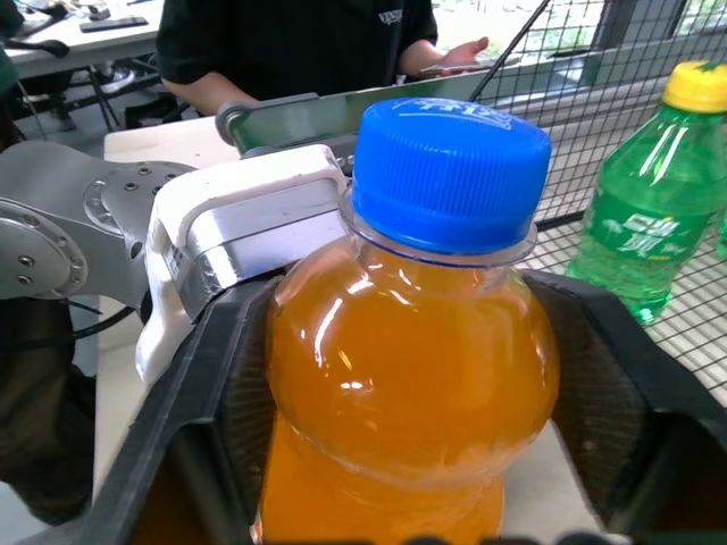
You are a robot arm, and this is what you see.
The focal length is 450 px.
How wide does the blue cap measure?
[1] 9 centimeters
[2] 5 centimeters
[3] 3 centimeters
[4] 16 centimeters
3
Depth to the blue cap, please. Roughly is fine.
6 centimeters
